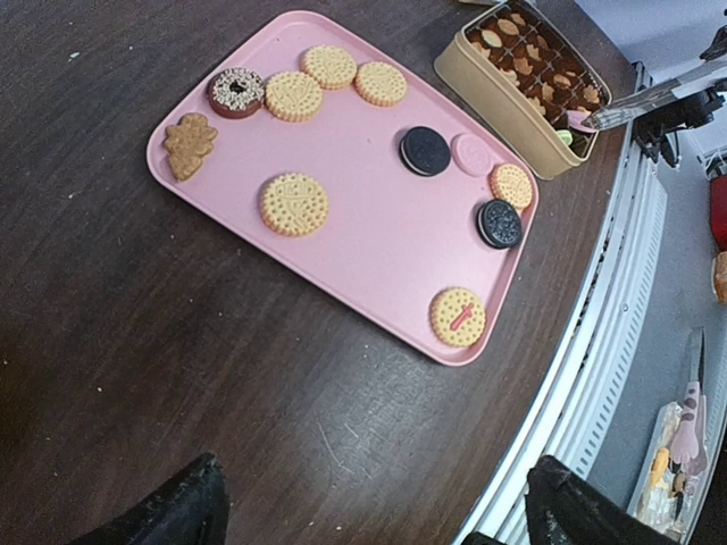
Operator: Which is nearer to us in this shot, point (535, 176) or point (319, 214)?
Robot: Point (319, 214)
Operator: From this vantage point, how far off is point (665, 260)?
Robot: Around 46.2 cm
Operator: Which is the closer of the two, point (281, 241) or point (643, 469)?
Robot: Point (281, 241)
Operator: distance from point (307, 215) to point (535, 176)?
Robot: Around 25.8 cm
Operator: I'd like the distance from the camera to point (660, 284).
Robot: Around 44.7 cm
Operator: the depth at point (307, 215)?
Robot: Around 26.6 cm
